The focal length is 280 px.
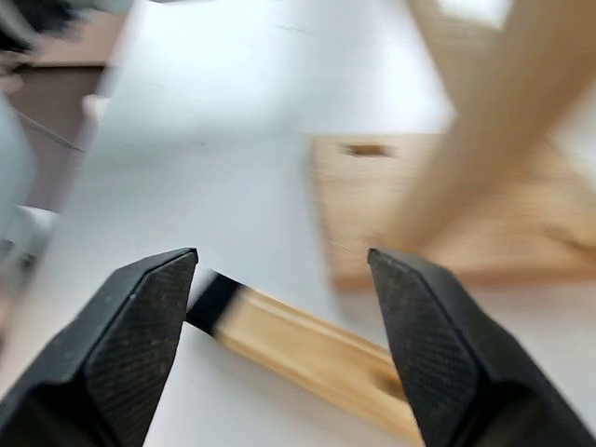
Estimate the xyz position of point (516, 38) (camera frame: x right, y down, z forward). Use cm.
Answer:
(7.2, -6.4, 8.9)

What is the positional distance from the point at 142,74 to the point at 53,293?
0.272m

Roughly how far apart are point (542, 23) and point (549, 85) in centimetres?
1.8

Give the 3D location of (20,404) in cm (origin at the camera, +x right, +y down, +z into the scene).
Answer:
(-4.4, 2.7, 4.5)

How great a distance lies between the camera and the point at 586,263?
0.193 metres

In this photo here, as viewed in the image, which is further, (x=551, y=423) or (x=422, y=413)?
(x=422, y=413)

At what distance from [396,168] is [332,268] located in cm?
11.2

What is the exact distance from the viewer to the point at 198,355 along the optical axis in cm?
17.8

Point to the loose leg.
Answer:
(307,349)

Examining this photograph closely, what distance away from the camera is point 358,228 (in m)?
0.206

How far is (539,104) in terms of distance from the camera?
92 millimetres

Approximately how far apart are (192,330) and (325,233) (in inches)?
4.73

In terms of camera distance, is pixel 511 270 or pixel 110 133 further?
pixel 110 133

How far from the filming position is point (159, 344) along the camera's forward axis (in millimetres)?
76

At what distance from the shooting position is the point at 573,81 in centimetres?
8.3

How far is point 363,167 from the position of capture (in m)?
0.241

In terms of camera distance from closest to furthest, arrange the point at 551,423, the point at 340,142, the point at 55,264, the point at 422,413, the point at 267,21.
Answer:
the point at 551,423 → the point at 422,413 → the point at 55,264 → the point at 340,142 → the point at 267,21

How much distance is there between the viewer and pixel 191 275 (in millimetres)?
99
